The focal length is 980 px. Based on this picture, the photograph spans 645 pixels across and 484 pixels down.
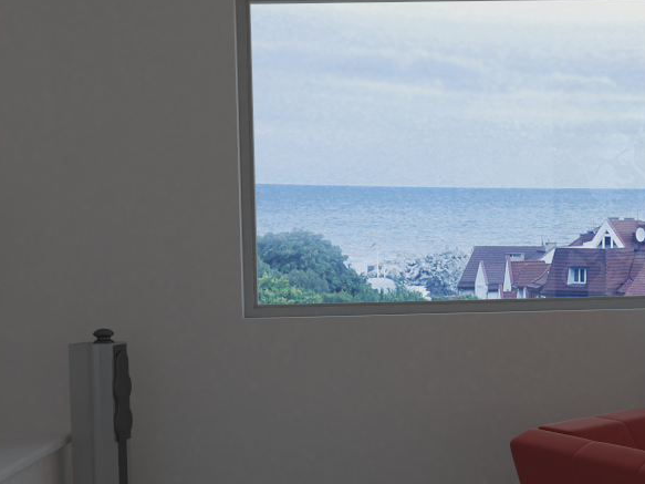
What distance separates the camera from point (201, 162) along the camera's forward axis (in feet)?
17.6

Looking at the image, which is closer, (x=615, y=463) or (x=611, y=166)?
(x=615, y=463)

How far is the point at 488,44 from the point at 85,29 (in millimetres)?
2173

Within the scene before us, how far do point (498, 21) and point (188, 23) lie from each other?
168 cm

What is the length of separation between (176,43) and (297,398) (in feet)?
6.58

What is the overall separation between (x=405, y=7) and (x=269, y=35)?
765 millimetres

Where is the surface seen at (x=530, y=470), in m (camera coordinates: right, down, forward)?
(0.88, 0.96, 4.05)

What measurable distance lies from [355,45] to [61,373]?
239cm

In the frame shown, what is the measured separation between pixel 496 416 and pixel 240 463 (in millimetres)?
1414

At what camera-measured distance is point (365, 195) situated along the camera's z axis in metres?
5.45

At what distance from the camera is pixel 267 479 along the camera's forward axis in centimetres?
529

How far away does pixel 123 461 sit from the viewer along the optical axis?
4950mm

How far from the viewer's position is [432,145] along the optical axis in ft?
17.9

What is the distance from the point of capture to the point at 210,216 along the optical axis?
17.6ft

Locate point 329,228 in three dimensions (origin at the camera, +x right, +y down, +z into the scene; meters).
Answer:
(0.04, -0.07, 5.46)

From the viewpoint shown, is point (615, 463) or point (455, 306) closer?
point (615, 463)

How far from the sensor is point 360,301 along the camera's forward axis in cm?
543

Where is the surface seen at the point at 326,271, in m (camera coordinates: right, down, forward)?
(0.03, 0.17, 5.45)

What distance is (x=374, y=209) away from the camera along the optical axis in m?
5.45

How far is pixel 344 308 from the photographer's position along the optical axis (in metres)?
5.41
